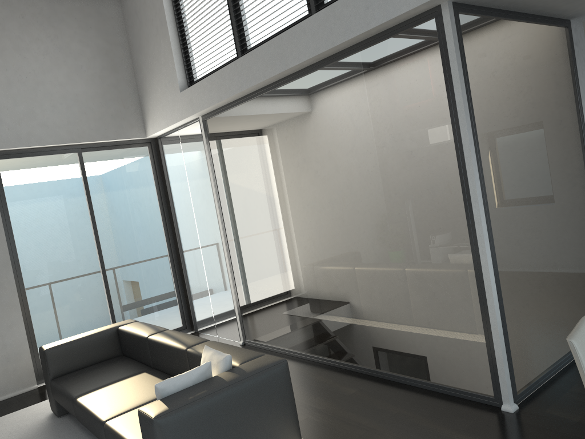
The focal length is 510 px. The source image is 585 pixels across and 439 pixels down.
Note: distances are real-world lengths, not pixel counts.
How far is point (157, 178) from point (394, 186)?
403 centimetres

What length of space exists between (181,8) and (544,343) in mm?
4964

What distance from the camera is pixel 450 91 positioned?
3303 millimetres

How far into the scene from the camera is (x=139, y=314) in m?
6.62

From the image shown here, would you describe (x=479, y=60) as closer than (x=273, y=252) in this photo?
Yes

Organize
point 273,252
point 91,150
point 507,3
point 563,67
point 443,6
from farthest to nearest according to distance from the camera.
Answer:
point 91,150 → point 273,252 → point 563,67 → point 507,3 → point 443,6

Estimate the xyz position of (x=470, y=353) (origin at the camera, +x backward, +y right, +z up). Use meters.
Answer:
(-3.55, 1.25, -0.94)

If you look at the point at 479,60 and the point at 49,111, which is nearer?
the point at 479,60

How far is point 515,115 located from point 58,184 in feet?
16.6

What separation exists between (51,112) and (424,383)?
5072 millimetres

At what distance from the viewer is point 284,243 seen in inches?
197

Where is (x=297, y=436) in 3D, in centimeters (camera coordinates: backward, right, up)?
(-318, 3, -136)

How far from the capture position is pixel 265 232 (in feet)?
17.1

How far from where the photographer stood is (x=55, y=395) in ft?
14.7

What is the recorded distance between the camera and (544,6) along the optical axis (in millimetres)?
3733

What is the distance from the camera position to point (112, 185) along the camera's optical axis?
651 cm

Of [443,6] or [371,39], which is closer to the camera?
[443,6]

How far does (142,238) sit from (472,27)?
4.86m

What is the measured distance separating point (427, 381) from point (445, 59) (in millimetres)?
2368

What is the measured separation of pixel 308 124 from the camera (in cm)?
442

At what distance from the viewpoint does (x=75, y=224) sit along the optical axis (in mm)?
6181

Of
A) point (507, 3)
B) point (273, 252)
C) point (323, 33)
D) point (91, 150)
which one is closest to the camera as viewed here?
point (507, 3)

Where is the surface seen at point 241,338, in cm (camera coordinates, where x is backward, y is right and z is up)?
(-598, -60, -140)
